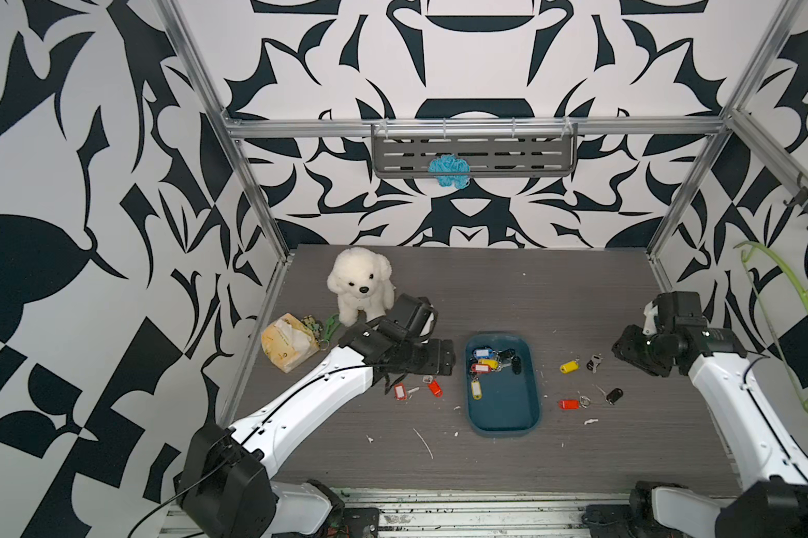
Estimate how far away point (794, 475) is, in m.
0.415
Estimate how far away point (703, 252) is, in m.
1.047
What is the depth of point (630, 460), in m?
0.841
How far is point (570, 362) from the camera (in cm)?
97.5
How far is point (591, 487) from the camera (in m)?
0.812
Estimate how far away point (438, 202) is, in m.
1.145
